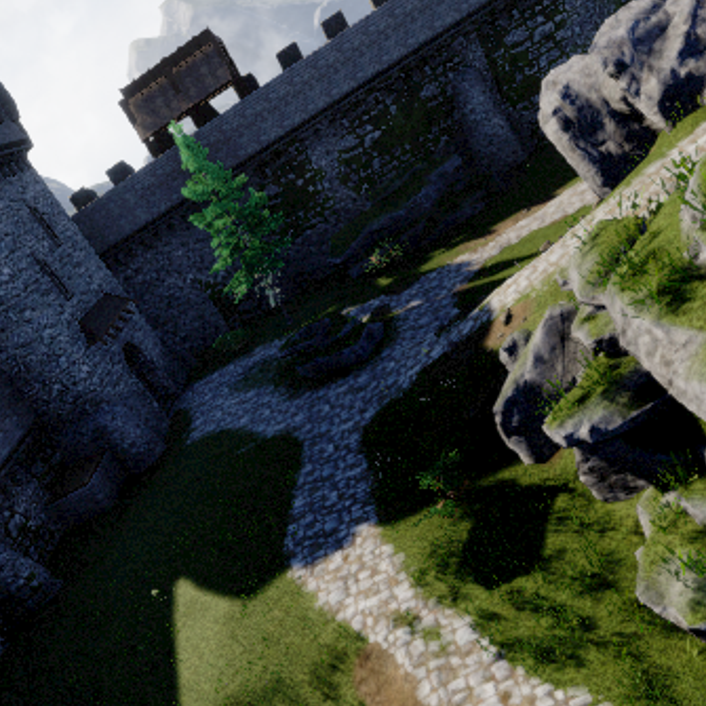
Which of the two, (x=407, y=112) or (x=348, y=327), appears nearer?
(x=348, y=327)

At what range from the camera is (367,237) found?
3640 centimetres

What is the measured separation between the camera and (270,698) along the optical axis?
14420 mm

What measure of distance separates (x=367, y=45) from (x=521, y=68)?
27.5 feet

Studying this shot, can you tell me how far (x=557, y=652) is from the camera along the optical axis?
1093 centimetres

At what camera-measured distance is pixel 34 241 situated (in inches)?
1226

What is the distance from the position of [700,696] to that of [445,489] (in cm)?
740

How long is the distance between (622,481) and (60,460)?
83.3 ft

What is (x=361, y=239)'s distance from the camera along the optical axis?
36429 mm

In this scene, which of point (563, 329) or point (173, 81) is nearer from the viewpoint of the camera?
point (563, 329)

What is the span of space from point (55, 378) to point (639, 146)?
933 inches

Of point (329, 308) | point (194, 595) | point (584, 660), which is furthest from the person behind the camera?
point (329, 308)

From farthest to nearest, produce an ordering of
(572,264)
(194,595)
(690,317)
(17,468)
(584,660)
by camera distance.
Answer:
(17,468)
(194,595)
(572,264)
(584,660)
(690,317)

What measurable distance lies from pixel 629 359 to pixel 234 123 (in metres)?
31.3

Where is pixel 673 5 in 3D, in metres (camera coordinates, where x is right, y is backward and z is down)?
(8.49, -20.53, -9.05)

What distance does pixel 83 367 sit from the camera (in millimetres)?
29266

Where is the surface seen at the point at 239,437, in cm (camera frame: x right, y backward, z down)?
(-458, -2637, 347)

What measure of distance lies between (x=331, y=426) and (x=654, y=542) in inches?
503

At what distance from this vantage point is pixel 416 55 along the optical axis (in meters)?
38.7

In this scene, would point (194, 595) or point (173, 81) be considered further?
point (173, 81)

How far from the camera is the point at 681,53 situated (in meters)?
19.0

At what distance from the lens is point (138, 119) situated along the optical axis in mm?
39616

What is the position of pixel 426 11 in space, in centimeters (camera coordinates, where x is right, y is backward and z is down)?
(354, -3791, -1685)
